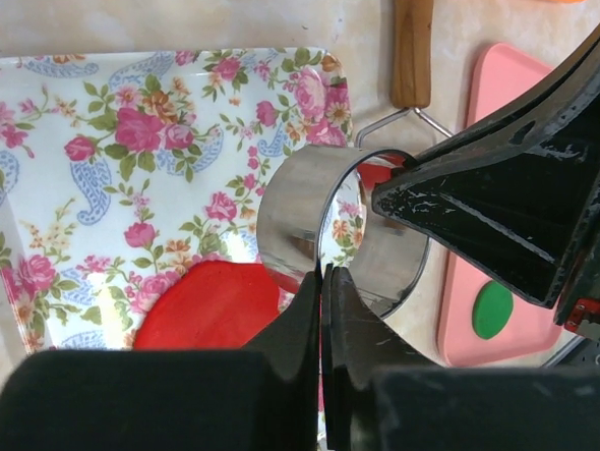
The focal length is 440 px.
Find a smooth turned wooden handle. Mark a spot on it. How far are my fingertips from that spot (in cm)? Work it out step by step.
Where the fingertips would meet: at (328, 278), depth ≈ 14.9 cm
Smooth turned wooden handle: at (418, 43), depth ≈ 32.0 cm
Forward = object depth − fingertip depth = 32.0 − 14.9 = 17.1 cm
Right of the fingertips ≈ 6.6 cm
Down from the fingertips ≈ -14.9 cm
Straight-line distance = √(forward² + right² + down²) = √(17.1² + 6.6² + (-14.9)²) = 23.6 cm
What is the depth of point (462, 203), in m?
0.159
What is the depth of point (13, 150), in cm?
20.9
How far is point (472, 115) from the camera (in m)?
0.388
